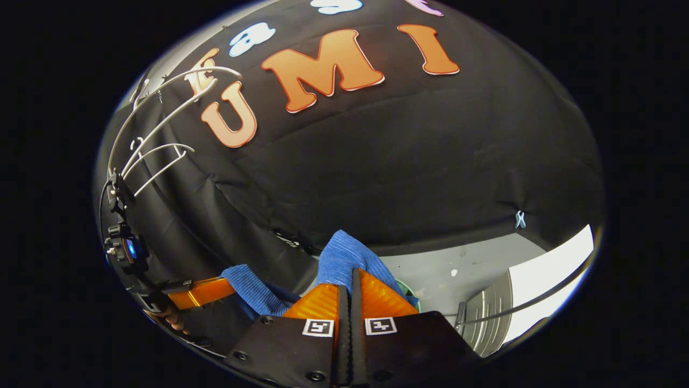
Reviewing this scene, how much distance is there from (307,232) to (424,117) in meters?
0.955

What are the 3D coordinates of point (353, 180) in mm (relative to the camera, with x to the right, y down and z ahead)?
(32, -85, 750)

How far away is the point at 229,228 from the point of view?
30.01 inches

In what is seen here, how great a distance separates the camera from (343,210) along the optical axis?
0.884 metres

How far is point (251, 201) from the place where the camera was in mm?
867

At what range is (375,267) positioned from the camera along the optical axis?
0.149 m

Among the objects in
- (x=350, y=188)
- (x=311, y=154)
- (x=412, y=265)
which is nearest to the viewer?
(x=311, y=154)

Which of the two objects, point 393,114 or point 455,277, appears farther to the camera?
point 455,277

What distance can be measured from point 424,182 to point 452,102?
407 mm

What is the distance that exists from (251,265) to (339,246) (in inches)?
36.71

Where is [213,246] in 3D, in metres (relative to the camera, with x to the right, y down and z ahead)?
(-0.698, 0.286, 0.682)

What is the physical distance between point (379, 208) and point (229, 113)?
2.826 ft

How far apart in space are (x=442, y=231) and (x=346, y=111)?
0.901 metres

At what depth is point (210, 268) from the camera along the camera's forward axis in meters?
0.670

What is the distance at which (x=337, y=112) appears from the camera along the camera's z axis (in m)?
0.548

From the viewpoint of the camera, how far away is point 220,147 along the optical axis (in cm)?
63.6

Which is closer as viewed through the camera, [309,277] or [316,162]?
[316,162]

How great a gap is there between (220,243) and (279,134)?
0.691 metres

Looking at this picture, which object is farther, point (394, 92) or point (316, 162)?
point (316, 162)

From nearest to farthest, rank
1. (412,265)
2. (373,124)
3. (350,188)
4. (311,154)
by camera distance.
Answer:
(373,124) < (311,154) < (350,188) < (412,265)

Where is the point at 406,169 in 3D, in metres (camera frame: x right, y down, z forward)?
(0.249, -0.133, 0.675)

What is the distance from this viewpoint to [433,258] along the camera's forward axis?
3.300 feet

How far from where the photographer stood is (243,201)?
2.763 feet
